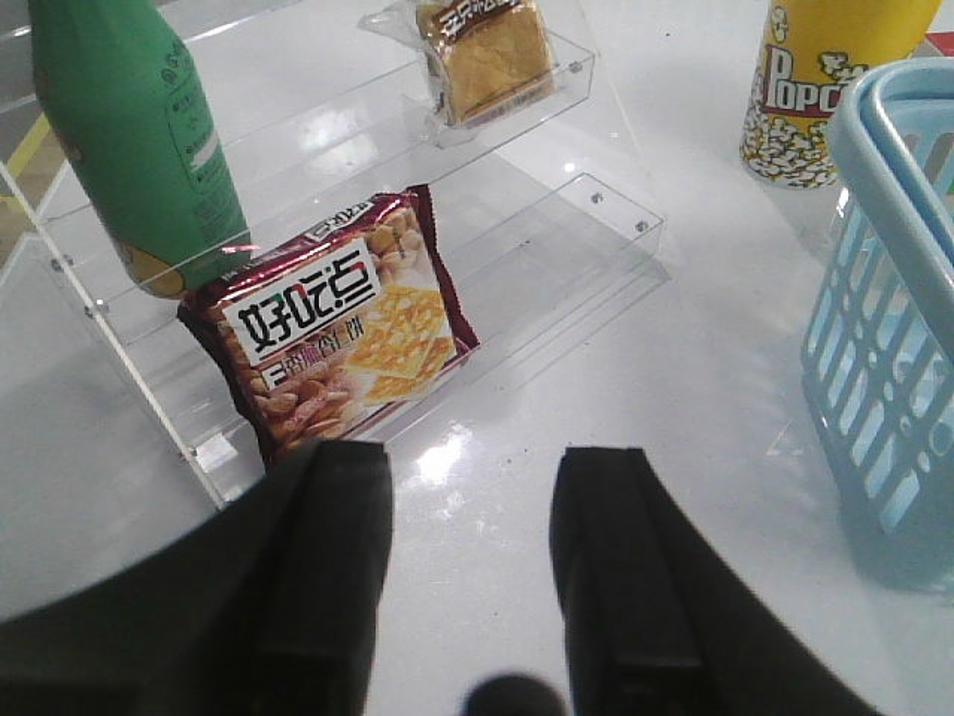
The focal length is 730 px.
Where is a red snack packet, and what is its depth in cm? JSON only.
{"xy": [339, 327], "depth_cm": 38.6}
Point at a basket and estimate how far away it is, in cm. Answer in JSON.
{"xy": [880, 339], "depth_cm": 34.8}
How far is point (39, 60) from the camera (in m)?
0.298
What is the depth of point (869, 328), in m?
0.358
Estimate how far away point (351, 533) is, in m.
0.091
